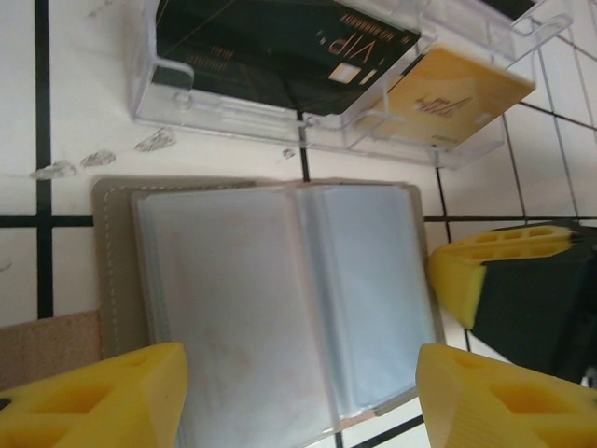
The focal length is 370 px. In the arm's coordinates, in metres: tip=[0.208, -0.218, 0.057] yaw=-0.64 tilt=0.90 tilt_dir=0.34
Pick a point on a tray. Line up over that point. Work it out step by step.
Tray: pixel (215, 116)
Going straight down, the gripper lands at: (235, 350)
Error right in the picture ≈ -0.010 m
Error up in the picture ≈ 0.089 m
Picture right, in the arm's axes = (cos(yaw), sin(yaw)) = (cos(-0.64), sin(-0.64)) = (0.802, -0.597)
Picture up, in the arm's axes = (-sin(yaw), cos(yaw)) = (0.597, 0.802)
Move = error right · picture right + error up · picture up = -0.010 · (0.802, -0.597) + 0.089 · (0.597, 0.802) = (0.045, 0.077) m
Target = tip + move = (0.208, -0.218) + (0.045, 0.077) = (0.253, -0.141) m
Length of the move = √(0.045² + 0.077²) = 0.089 m
Already lined up (within 0.02 m)? 0.089 ≥ 0.02, so no
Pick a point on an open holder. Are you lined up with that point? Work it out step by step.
Open holder: pixel (243, 299)
Going straight down, the gripper lands at: (235, 350)
Error right in the picture ≈ 0.002 m
Error up in the picture ≈ 0.017 m
Picture right, in the arm's axes = (cos(yaw), sin(yaw)) = (cos(-0.64), sin(-0.64)) = (0.802, -0.597)
Picture up, in the arm's axes = (-sin(yaw), cos(yaw)) = (0.597, 0.802)
Move = error right · picture right + error up · picture up = 0.002 · (0.802, -0.597) + 0.017 · (0.597, 0.802) = (0.012, 0.012) m
Target = tip + move = (0.208, -0.218) + (0.012, 0.012) = (0.220, -0.206) m
Length of the move = √(0.012² + 0.012²) = 0.017 m
Lined up (within 0.02 m)? 0.017 < 0.02, so yes
